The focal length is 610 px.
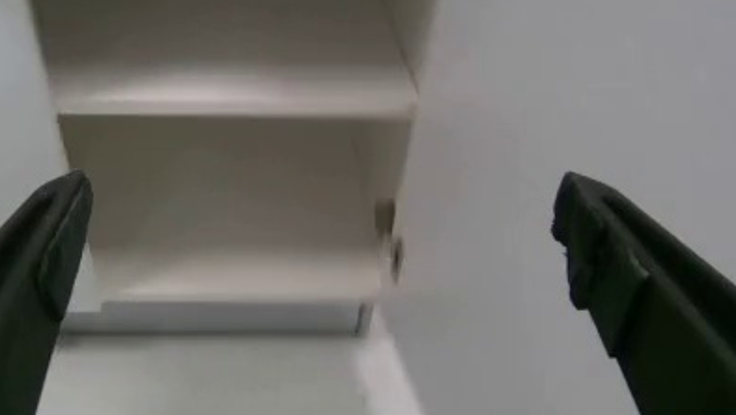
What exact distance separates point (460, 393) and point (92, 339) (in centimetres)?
51.7

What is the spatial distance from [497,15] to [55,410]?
68.8cm

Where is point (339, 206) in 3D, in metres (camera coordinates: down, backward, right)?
(-0.001, -0.877, -0.045)

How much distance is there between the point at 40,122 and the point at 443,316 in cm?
43.6

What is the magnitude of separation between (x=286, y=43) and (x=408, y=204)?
0.228m

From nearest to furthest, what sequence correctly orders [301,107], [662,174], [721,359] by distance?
[721,359], [662,174], [301,107]

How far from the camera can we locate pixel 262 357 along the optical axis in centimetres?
82.0

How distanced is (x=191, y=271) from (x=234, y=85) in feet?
0.906

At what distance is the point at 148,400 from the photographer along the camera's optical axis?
754mm

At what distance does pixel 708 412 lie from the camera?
8.6 centimetres

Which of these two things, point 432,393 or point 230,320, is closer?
point 432,393

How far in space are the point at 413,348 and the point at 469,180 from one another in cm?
24.3

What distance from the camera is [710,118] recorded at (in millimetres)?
301

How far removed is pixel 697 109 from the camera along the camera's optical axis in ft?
1.008

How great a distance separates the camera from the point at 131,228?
0.799 metres

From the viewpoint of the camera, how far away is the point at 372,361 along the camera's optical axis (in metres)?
0.836

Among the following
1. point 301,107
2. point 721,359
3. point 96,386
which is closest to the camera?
point 721,359

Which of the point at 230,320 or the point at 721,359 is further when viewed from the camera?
the point at 230,320

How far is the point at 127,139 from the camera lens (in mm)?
904

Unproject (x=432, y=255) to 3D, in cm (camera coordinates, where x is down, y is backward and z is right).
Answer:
(4.8, -62.7, 6.2)

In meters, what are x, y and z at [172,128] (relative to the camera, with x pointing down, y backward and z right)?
(-0.126, -0.935, -0.312)

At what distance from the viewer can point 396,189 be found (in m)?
0.723
